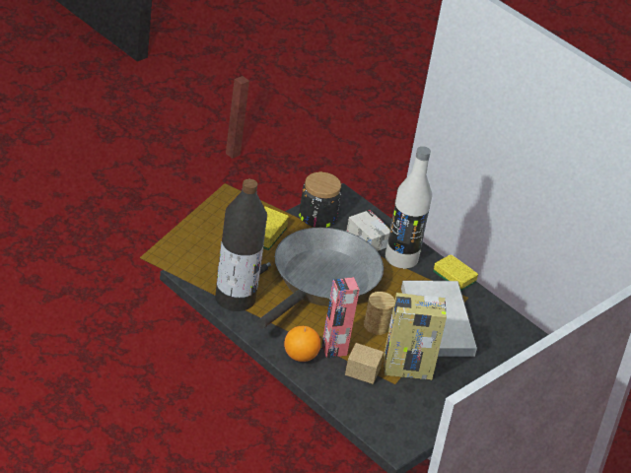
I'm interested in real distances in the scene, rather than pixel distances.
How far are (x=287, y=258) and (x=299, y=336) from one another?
316mm

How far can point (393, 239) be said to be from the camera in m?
3.819

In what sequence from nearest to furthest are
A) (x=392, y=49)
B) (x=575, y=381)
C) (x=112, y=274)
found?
(x=575, y=381)
(x=112, y=274)
(x=392, y=49)

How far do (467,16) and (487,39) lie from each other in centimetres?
7.3

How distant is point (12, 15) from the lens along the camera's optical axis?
6.082 meters

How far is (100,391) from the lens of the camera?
15.398 ft

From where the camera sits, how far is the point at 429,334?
11.484 ft

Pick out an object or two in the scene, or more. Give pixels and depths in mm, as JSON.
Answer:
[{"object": "jar", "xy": [320, 200], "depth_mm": 3870}, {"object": "bottle", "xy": [242, 249], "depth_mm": 3562}]

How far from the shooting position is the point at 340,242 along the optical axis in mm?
3859

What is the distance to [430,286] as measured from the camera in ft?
12.391

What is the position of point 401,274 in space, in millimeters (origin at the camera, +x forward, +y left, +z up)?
(3835, -192, -85)

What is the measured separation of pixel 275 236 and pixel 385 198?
171.5 cm

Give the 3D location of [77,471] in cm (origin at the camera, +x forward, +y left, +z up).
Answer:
(445.9, 61.7, -60.9)

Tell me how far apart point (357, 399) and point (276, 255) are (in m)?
0.420

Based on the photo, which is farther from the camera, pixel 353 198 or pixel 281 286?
pixel 353 198

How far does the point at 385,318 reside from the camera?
3.643 meters

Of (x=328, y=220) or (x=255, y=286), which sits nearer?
(x=255, y=286)

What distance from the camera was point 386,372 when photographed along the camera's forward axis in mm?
3569
